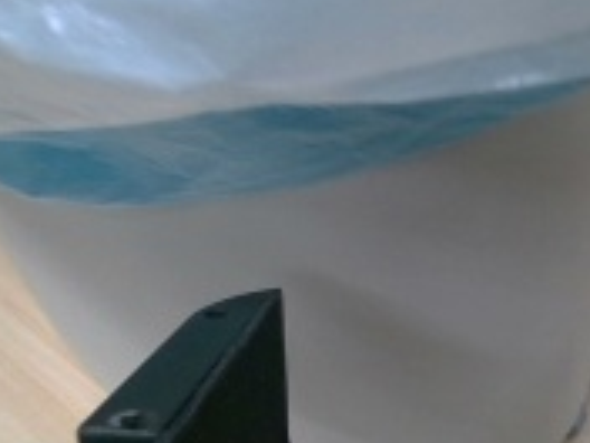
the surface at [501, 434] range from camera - 17 centimeters.
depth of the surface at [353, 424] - 16 centimeters.
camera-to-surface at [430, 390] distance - 15 centimeters.
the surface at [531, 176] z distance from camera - 11 centimeters.
